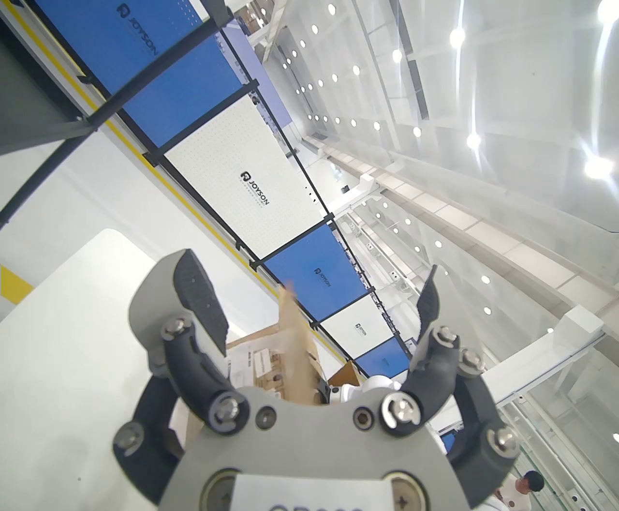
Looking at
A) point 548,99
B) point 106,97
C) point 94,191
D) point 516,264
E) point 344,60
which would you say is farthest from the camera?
point 344,60

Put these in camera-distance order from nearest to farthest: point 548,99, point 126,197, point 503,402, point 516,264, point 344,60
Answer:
point 126,197 < point 548,99 < point 503,402 < point 516,264 < point 344,60

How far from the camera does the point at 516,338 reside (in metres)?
8.290

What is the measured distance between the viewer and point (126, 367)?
368 mm

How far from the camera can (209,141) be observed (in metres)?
2.093

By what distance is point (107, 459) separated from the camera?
0.901 ft

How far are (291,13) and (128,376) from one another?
1467.5 centimetres

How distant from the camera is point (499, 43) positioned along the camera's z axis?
16.841 feet

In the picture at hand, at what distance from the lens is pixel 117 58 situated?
163.7 cm

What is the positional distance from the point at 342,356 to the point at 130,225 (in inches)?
153.36

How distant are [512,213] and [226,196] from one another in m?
9.150

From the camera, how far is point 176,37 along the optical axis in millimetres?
1660

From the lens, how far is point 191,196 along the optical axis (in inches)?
91.55

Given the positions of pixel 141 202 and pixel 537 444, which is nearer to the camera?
pixel 141 202

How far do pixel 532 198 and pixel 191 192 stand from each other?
914.7 cm

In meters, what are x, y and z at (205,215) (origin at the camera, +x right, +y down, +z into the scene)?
(-1.160, -0.425, 2.403)

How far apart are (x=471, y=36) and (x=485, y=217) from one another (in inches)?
223.83

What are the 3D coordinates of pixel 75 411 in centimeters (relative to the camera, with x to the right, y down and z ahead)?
(-31.8, 20.5, 27.5)

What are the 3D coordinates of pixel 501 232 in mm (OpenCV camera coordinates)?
(6571, -827, 7965)

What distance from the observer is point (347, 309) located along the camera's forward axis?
12.099ft

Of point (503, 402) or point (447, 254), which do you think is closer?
point (503, 402)

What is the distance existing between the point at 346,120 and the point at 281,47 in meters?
4.534
